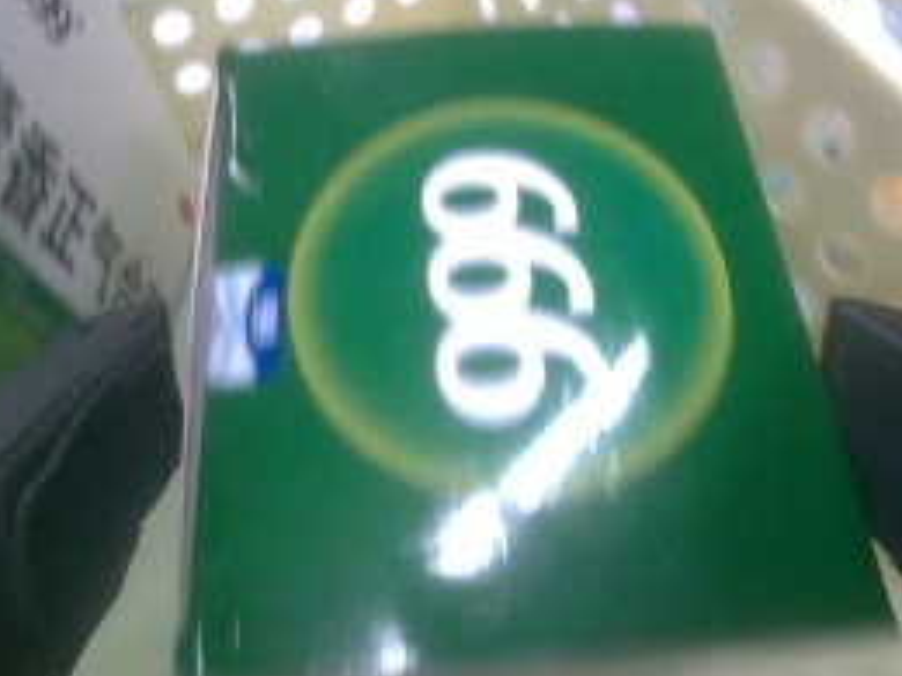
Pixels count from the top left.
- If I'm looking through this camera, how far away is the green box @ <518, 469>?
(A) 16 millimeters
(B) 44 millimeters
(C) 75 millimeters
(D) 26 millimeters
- (C)
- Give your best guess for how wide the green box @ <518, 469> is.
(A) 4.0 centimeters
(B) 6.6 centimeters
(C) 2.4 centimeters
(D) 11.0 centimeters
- (B)
